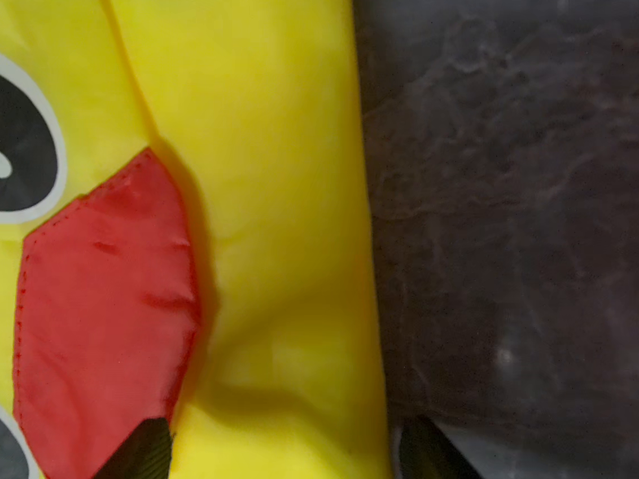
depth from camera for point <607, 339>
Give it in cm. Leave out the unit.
9.7
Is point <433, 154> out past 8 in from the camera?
no
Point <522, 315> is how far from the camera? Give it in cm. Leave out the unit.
9.9
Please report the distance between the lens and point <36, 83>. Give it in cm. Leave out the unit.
9.1
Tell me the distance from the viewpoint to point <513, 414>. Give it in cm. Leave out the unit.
10.6
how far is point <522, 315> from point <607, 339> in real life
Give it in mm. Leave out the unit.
18
